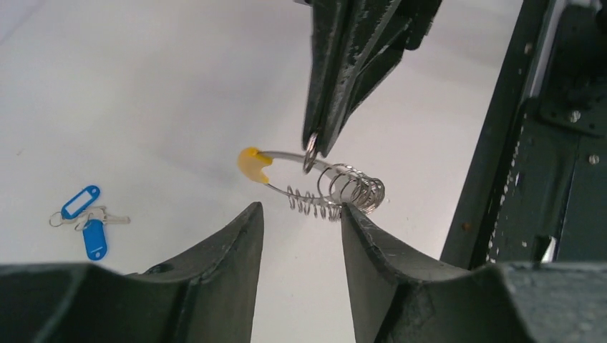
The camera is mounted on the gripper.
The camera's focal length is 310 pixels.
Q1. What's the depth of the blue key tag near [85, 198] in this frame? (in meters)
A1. About 0.366 meters

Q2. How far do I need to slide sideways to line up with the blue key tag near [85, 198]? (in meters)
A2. 0.261 meters to the left

